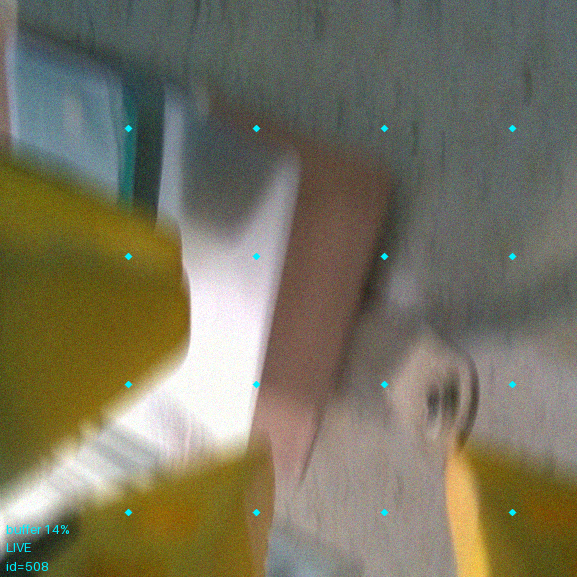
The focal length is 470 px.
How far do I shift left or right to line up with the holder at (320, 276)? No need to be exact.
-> 1 cm to the left.
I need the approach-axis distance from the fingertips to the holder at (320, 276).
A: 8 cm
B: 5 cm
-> B
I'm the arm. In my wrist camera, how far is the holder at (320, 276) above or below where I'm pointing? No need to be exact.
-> 2 cm up.
